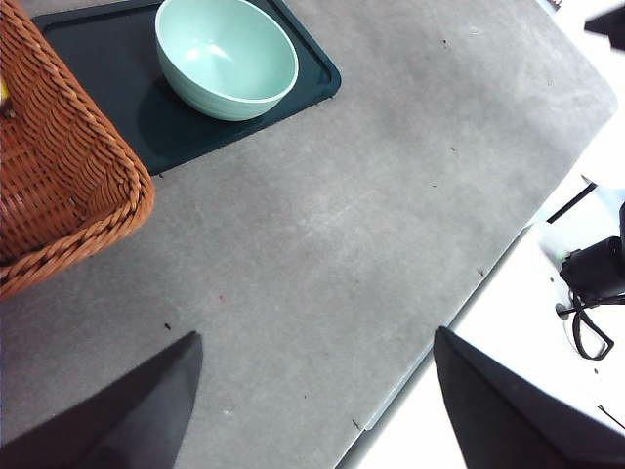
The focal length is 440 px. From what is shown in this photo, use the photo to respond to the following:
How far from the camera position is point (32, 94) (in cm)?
30.1

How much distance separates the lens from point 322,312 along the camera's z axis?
1.219 feet

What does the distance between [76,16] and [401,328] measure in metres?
0.39

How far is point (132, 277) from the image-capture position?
1.040 ft

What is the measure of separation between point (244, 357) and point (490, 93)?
1.706ft

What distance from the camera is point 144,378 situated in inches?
3.70

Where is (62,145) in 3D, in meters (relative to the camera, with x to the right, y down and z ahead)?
(-0.175, -0.061, 0.302)

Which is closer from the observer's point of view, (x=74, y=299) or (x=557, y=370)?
(x=74, y=299)

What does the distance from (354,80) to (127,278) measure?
0.34 meters

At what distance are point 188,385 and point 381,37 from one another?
0.56m

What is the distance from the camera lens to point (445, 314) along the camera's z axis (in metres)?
0.43

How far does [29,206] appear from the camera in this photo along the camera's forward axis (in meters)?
0.30

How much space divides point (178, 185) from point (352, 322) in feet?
0.61

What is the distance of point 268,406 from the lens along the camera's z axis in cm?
32.0

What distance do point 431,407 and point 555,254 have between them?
280mm

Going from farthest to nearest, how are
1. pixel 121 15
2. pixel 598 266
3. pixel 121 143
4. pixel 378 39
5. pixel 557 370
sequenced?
pixel 378 39 > pixel 598 266 > pixel 557 370 > pixel 121 15 > pixel 121 143

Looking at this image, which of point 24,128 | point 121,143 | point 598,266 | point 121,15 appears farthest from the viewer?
point 598,266

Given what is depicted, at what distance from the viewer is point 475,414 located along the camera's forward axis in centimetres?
9.6

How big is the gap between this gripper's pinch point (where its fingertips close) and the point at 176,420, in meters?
0.04

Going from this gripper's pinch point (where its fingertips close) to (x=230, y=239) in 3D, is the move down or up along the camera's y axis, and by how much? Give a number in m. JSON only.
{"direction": "up", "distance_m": 0.026}

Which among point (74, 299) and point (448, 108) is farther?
point (448, 108)

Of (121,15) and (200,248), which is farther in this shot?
(121,15)

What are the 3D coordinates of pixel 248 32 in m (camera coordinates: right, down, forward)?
(-0.067, -0.191, 0.420)

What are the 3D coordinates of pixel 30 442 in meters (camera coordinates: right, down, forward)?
(-0.047, 0.034, 0.073)

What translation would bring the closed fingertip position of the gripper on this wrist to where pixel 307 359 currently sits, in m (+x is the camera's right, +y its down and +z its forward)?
(-0.011, 0.068, 0.225)

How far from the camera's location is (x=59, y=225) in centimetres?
30.2

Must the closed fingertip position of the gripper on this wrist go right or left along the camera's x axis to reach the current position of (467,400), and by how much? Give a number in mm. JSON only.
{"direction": "right", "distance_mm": 32}
